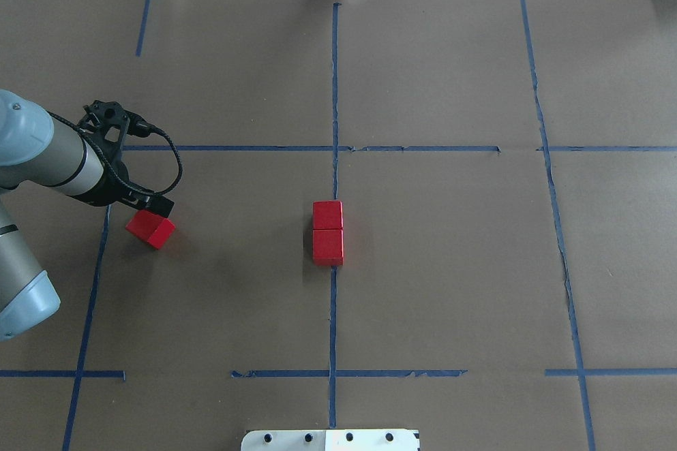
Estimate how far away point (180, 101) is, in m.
0.933
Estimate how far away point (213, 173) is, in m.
0.881
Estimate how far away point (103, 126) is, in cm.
62.4
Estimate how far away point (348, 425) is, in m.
0.728
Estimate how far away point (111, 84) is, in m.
0.939
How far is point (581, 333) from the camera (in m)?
0.784
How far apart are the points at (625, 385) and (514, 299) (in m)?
0.211
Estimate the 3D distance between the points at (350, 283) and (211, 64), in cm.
52.9
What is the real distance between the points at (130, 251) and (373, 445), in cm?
51.2
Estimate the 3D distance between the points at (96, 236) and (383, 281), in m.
0.504
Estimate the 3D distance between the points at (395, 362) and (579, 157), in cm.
51.3
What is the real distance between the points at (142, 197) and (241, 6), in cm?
54.4
